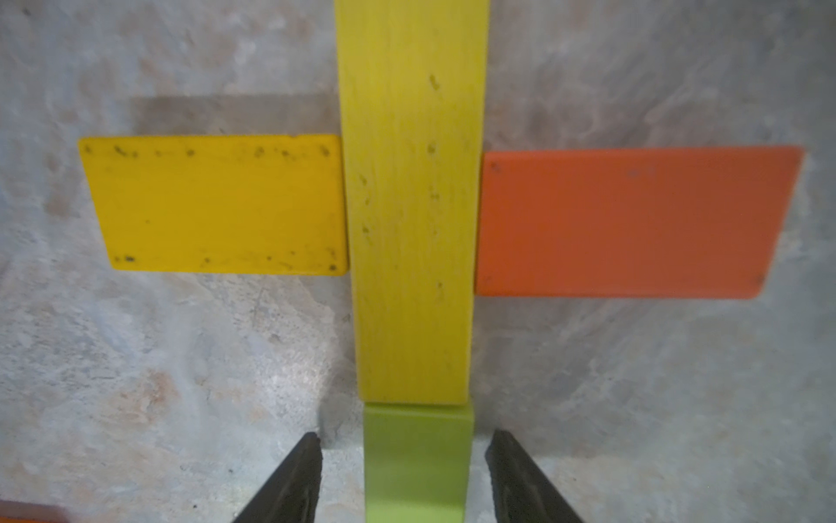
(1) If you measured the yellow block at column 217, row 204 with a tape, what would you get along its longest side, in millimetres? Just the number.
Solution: 60
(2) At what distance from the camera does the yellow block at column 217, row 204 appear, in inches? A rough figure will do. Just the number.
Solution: 3
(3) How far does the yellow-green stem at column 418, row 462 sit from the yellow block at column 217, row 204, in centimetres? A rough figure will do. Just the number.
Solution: 8
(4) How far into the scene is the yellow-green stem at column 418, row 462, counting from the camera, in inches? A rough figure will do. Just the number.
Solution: 3
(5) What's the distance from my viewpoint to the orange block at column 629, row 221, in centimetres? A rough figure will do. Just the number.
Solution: 6
